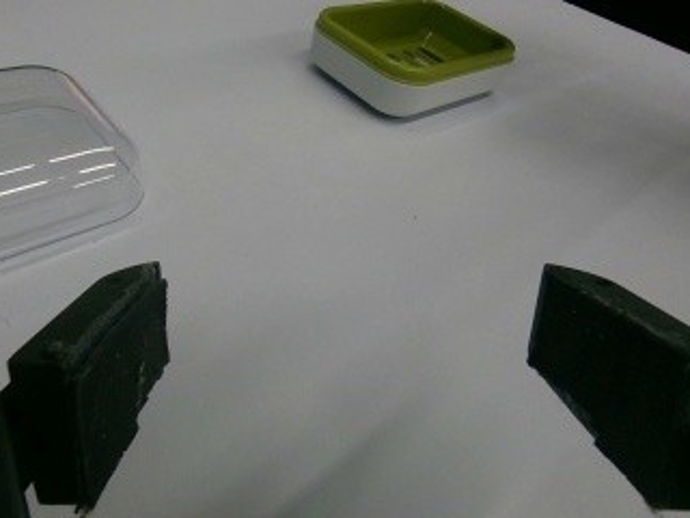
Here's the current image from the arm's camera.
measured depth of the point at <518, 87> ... 39.0 centimeters
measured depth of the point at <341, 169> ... 25.6 centimeters
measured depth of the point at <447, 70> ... 29.4 centimeters
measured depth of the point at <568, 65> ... 45.2 centimeters
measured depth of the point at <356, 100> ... 31.2 centimeters
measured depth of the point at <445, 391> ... 17.9 centimeters
